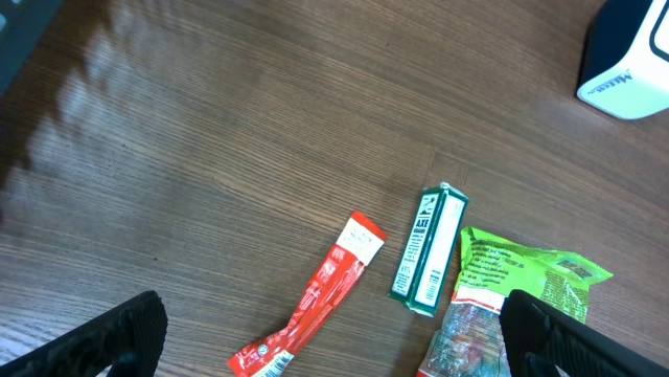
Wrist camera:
how much further forward from the gripper tips to the red sachet
Options: 0.6 inches | 1.9 inches | 3.5 inches | 1.0 inches

3.5 inches

Relative to the gripper's current aim, how far over and up or down is the red sachet?
Options: right: 2.0 inches, then up: 5.5 inches | right: 2.0 inches, then down: 5.5 inches | left: 2.0 inches, then down: 5.5 inches | left: 2.0 inches, then up: 5.5 inches

left: 2.0 inches, then down: 5.5 inches

I need the approach-axis distance from the fingertips to the green box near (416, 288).
Options: 17.9 inches | 9.2 inches | 34.7 inches | 4.7 inches

4.7 inches

